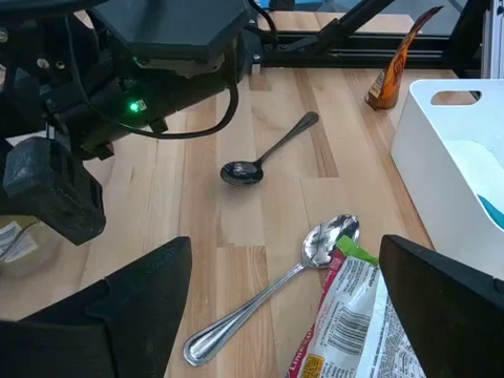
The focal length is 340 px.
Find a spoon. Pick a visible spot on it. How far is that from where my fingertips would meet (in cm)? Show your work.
Where the fingertips would meet: pixel (291, 252), depth ≈ 11.0 cm
Spoon: pixel (274, 284), depth ≈ 27.8 cm
Ahead = object depth − fingertip depth = 27.8 − 11.0 = 16.8 cm
Right of the fingertips ≈ 0.2 cm
Down from the fingertips ≈ 5.6 cm
Distance = √(ahead² + right² + down²) = √(16.8² + 0.2² + 5.6²) = 17.7 cm
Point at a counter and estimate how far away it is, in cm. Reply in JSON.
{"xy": [269, 116], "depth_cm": 42.5}
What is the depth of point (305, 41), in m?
0.491
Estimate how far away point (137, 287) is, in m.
0.070
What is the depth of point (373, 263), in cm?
27.3
